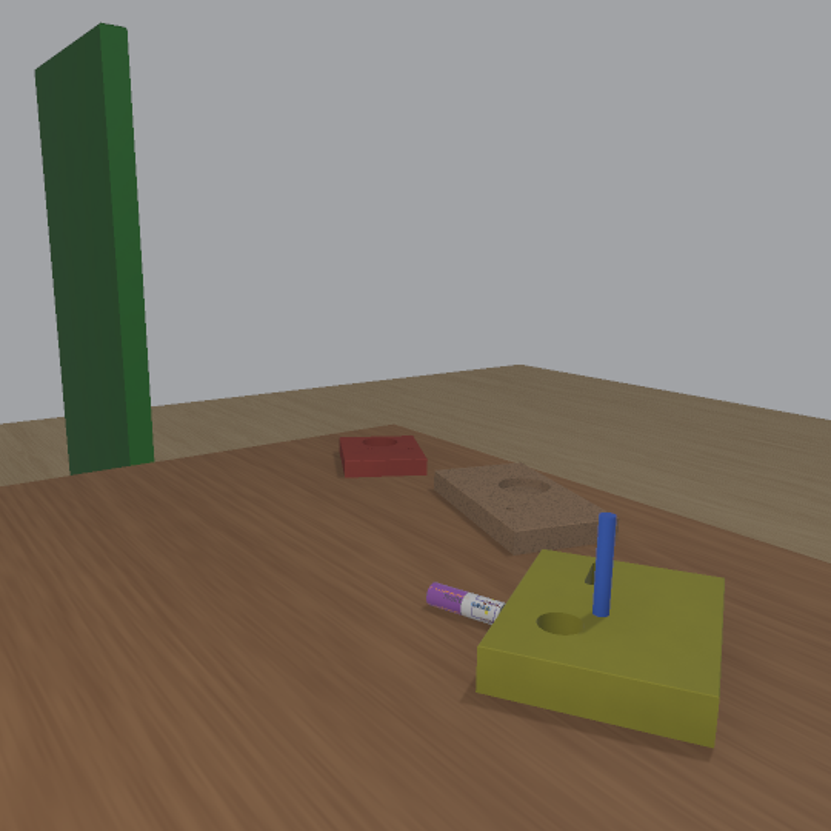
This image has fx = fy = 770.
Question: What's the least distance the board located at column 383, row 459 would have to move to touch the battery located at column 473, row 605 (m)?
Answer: 0.267

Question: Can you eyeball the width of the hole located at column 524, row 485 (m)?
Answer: 0.044

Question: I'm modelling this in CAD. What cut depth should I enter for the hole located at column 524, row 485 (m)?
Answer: 0.008

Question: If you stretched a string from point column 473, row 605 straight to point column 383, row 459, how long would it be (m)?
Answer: 0.302

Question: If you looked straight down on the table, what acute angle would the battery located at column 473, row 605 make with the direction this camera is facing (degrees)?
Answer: 56

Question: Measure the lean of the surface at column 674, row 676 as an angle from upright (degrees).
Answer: 90

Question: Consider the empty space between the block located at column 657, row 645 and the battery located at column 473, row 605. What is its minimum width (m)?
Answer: 0.005

